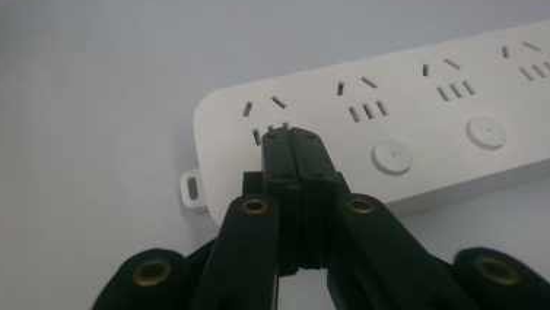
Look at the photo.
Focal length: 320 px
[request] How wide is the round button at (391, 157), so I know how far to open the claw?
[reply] ~15mm.
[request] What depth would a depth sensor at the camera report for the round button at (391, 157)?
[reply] ~122mm.
